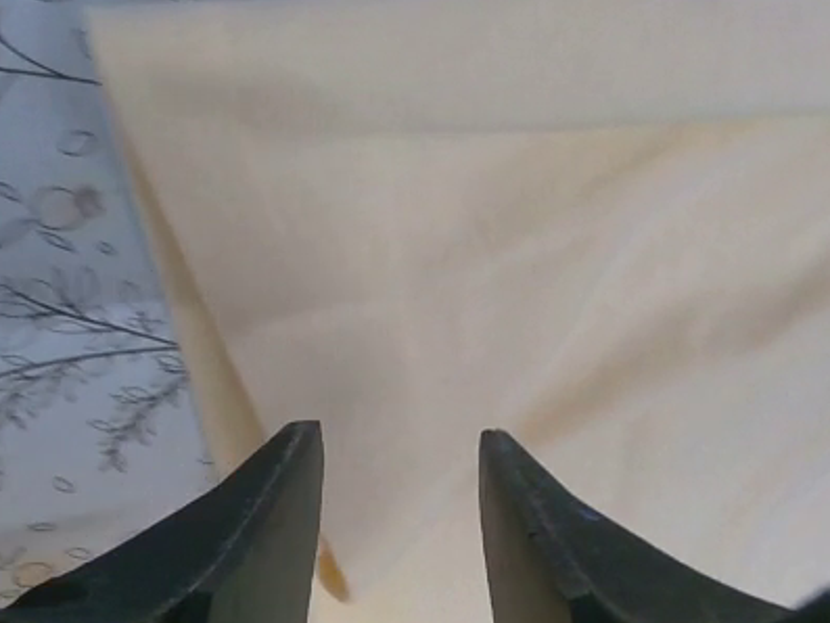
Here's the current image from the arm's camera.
In the gripper's forward direction, the gap from the tips to the cream cloth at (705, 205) measures 8cm.
Relative to the jaws, the side-to-side position of the cream cloth is 8cm to the right.
